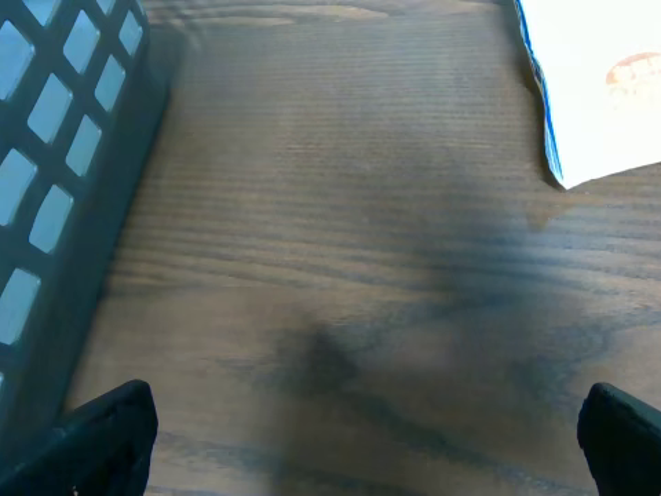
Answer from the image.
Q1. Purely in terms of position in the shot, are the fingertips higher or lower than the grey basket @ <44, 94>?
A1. Lower

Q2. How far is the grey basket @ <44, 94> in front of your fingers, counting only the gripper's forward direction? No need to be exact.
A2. Around 10 centimetres

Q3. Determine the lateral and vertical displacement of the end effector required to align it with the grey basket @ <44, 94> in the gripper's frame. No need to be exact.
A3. 12 centimetres left, 5 centimetres up

